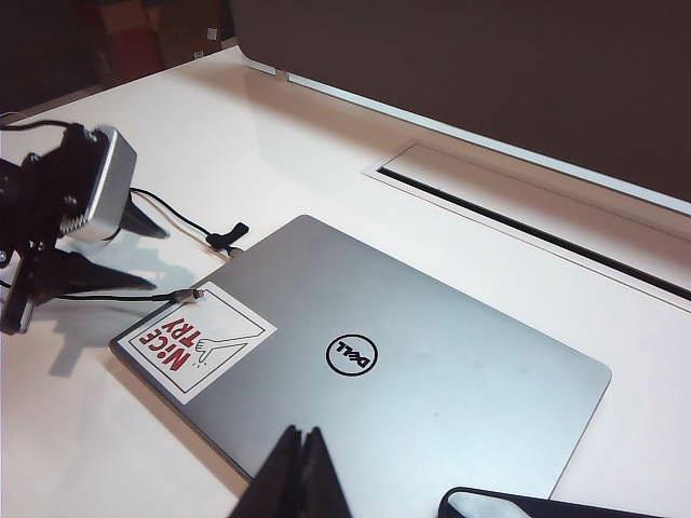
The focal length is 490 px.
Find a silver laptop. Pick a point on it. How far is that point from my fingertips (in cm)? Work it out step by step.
Where the fingertips would meet: at (305, 448), depth ≈ 9.6 cm
Silver laptop: at (433, 393), depth ≈ 35.7 cm
Ahead = object depth - fingertip depth = 35.7 - 9.6 = 26.1 cm
Right of the fingertips ≈ 6.8 cm
Down from the fingertips ≈ 6.2 cm
Total distance = sqrt(ahead^2 + right^2 + down^2) = sqrt(26.1^2 + 6.8^2 + 6.2^2) = 27.7 cm
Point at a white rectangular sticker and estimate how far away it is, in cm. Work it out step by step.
Pixel: (192, 340)
Opposite edges: (150, 373), (239, 301)
Span in the image = sqrt((239 - 150)^2 + (373 - 301)^2) = 114 px
Physical span ≈ 9.1 cm
Depth = focal length * physical span / span in the image = 490 * 9.1 / 114 = 39.1 cm
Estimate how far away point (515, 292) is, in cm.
46.0
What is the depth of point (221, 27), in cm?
282.8
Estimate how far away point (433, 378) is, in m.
0.367
